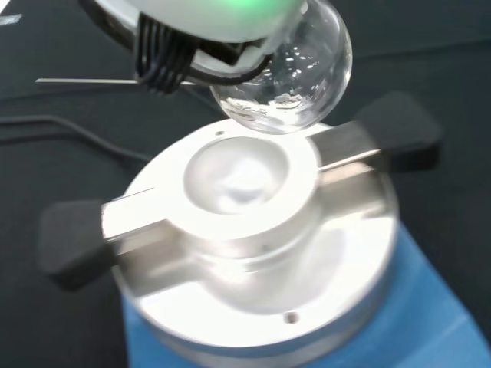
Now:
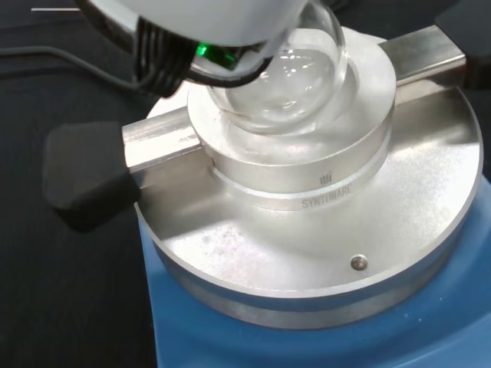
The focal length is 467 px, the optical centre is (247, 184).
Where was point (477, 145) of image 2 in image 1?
[390, 217]
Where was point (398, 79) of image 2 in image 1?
[322, 165]
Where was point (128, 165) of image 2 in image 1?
[105, 237]
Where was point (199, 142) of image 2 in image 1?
[165, 218]
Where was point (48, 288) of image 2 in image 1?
[42, 337]
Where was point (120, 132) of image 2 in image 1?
[99, 210]
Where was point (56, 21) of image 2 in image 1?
[59, 91]
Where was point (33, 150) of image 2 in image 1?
[34, 211]
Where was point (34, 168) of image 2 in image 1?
[34, 227]
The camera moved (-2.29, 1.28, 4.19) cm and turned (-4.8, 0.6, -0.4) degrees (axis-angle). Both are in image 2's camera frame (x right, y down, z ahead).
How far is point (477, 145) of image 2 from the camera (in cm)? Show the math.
Same point in image 1: (390, 217)
Lens distortion: small
Corrected for the turn = (390, 217) rotated by (4.8, -0.6, 0.4) degrees = (384, 179)
Disparity in x = 384 − 477 = -93 px
Pixels from centre = 384 − 247 = 137 px
Depth = (focal length × move right − pixels from centre × move ahead) / disparity = (467 × (-2.29) − 137 × 4.19) / (-93) = (-1069.43 − 574.03) / (-93) = -1643.46 / (-93) = 17.7 cm
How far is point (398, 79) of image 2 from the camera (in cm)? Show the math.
Same point in image 1: (322, 165)
Lens distortion: small
Corrected for the turn = (322, 165) rotated by (4.8, -0.6, 0.4) degrees = (318, 126)
Disparity in x = 318 − 398 = -80 px
Pixels from centre = 318 − 247 = 71 px
Depth = (focal length × move right − pixels from centre × move ahead) / disparity = (467 × (-2.29) − 71 × 4.19) / (-80) = (-1069.43 − 297.49) / (-80) = -1366.92 / (-80) = 17.1 cm
